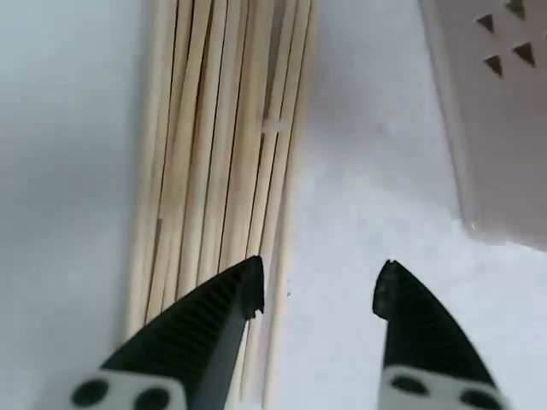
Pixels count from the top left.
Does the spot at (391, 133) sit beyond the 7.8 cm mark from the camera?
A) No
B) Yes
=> B) Yes
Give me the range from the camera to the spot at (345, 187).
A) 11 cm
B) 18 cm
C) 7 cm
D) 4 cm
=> B) 18 cm
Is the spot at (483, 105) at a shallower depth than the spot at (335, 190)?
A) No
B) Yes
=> B) Yes
